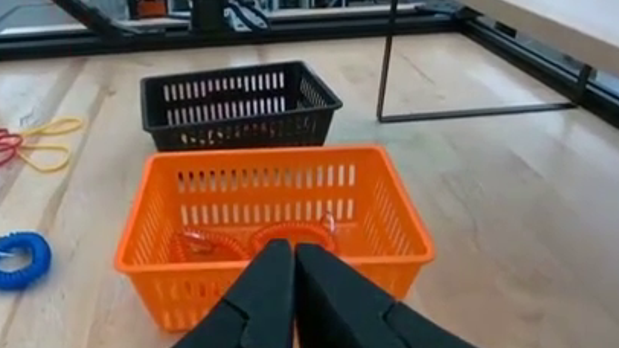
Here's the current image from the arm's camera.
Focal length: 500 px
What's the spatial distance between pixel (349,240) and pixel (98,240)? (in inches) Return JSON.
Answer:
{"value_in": 6.7}
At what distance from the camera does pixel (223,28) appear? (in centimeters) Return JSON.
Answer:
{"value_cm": 69.3}
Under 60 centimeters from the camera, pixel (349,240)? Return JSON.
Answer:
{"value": true}
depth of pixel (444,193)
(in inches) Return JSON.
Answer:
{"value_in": 15.3}
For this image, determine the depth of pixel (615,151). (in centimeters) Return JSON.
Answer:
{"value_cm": 44.9}
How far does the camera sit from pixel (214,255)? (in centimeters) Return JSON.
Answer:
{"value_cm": 31.2}
